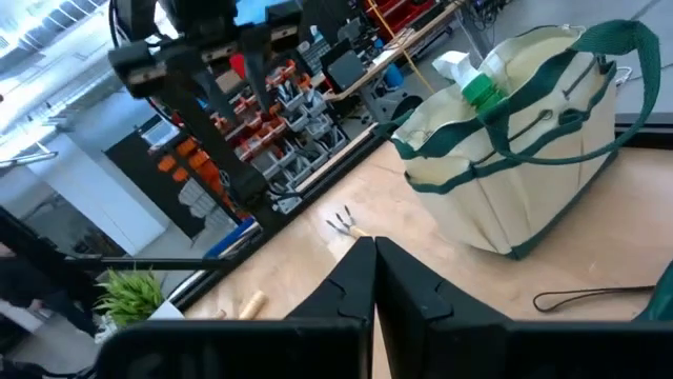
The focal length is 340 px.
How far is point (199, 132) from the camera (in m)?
0.635
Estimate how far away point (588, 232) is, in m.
0.296
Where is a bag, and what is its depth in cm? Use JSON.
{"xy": [525, 147], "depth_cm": 26.8}
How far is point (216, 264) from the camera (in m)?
0.745
